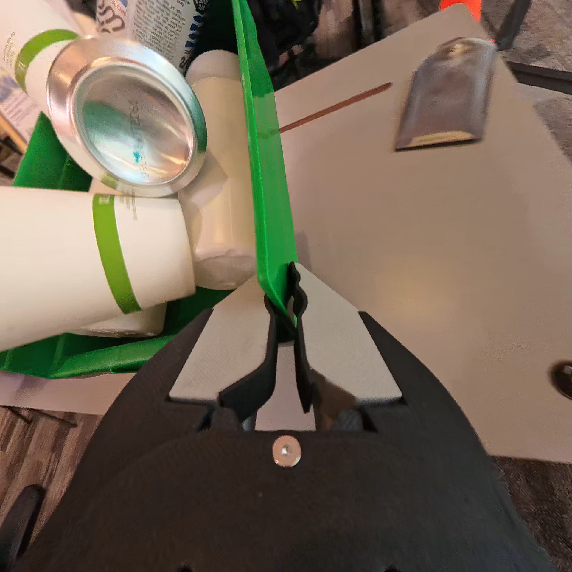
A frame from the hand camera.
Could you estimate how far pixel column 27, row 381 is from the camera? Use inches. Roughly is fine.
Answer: I'd say 22 in.
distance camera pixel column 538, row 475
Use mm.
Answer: Somewhere near 690 mm.
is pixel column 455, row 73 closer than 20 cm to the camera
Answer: no
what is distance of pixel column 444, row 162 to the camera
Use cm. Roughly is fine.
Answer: Approximately 35 cm.
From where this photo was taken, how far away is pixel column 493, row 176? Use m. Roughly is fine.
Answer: Somewhere near 0.31 m.
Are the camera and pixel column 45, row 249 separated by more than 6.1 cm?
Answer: yes
